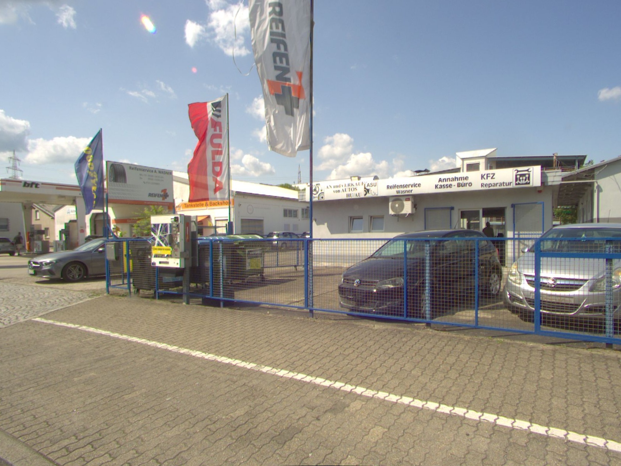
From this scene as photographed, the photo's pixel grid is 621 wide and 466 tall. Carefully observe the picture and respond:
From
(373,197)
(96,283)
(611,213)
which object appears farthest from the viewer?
(611,213)

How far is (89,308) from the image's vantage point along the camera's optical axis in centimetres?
777

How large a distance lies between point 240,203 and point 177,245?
23492mm

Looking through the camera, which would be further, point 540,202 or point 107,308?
point 540,202

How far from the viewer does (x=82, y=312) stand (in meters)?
7.42

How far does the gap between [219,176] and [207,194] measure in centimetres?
76

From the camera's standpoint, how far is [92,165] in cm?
1723

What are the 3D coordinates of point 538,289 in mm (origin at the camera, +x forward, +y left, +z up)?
(4457, -2731, -644)

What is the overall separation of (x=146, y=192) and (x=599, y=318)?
10207mm

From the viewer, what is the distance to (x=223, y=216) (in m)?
31.1

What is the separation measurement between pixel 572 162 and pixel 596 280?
257ft

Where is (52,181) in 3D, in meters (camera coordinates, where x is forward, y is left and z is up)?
(26.95, 17.67, 3.38)

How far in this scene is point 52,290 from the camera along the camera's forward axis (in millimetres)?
10305

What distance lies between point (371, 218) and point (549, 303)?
11.2 meters

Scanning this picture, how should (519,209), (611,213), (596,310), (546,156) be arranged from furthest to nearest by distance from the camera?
(546,156) → (611,213) → (519,209) → (596,310)

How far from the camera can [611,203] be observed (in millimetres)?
26558

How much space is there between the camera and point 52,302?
8524mm

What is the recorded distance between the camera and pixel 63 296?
9296 mm

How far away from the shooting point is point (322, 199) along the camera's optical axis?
16.3 m

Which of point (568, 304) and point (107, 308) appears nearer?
point (568, 304)

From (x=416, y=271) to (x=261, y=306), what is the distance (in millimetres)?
3625

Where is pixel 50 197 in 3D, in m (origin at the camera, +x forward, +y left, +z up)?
(29.79, 19.75, 2.63)

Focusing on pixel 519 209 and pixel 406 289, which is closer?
pixel 406 289
